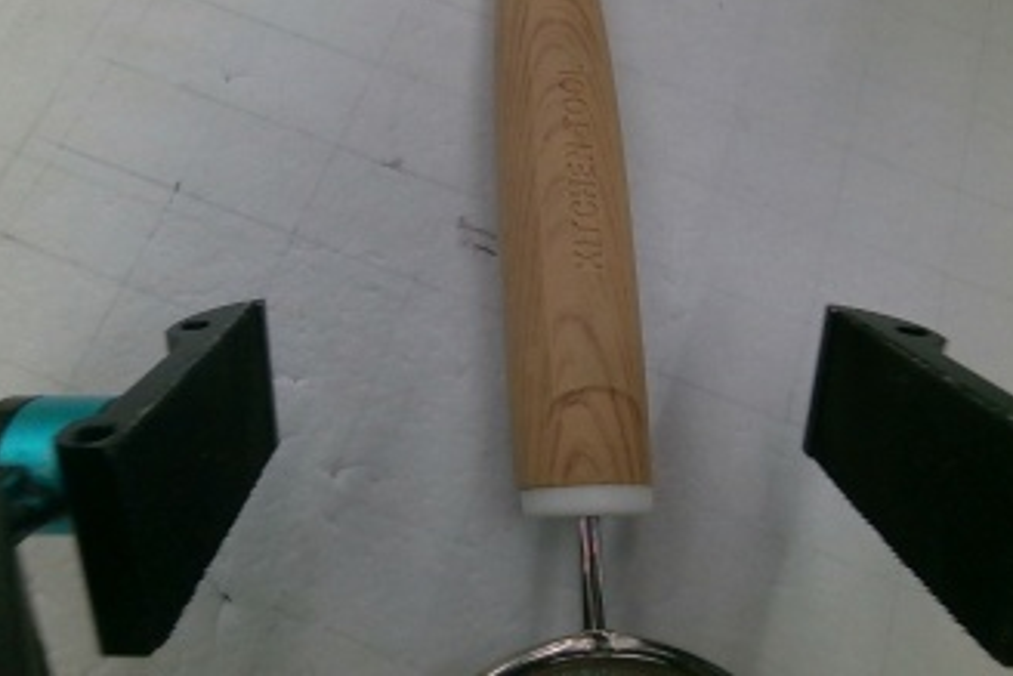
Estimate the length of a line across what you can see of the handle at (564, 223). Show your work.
Actual size ≈ 2.0 cm
Edges: (501, 229), (628, 219)
Apparent size = √((628 - 501)² + (229 - 219)²) = 127 px
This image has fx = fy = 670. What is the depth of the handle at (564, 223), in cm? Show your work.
Distance = focal length × actual size / apparent size = 670 × 2.0 / 127 = 10.6 cm
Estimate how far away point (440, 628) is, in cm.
10.4
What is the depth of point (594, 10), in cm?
12.2
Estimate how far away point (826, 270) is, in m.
0.128
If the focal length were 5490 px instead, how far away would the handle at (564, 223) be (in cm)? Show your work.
Distance = focal length × actual size / apparent size = 5490 × 2.0 / 127 = 86.5 cm
